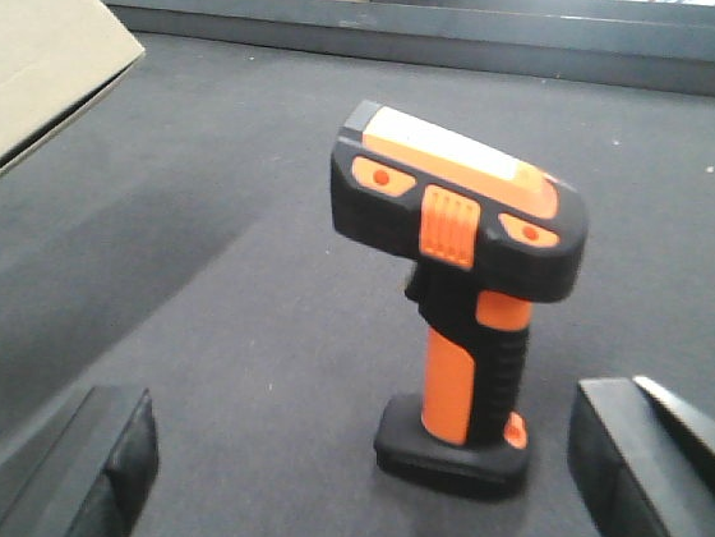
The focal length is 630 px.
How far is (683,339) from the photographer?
0.419 metres

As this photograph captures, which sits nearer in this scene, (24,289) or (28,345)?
(28,345)

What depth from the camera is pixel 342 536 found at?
31.1cm

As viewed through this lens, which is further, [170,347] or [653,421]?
[170,347]

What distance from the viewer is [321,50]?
0.964 m

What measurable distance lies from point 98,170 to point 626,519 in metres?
0.659

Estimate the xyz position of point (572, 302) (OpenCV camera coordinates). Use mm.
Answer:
(153, 24, 454)

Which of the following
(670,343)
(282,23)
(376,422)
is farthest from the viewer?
(282,23)

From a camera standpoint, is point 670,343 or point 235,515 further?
point 670,343

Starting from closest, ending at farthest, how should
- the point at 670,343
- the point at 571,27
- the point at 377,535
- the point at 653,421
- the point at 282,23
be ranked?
the point at 653,421 → the point at 377,535 → the point at 670,343 → the point at 571,27 → the point at 282,23

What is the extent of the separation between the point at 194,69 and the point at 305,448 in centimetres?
72.3

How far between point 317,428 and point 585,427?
27.9cm

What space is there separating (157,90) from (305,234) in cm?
44.3

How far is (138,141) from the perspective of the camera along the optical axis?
0.718 m

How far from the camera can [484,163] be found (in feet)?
0.825

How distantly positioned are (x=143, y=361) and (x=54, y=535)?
35.8 centimetres

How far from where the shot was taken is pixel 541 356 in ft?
1.346

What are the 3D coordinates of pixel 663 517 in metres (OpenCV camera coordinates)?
(0.037, 0.030, 0.079)

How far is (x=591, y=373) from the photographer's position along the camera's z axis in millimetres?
396

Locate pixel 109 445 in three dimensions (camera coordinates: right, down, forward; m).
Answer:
(-0.035, 0.025, 0.091)

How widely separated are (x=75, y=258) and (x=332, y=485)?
312 mm

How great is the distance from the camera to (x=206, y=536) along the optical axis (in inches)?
12.33

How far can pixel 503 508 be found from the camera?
12.62 inches
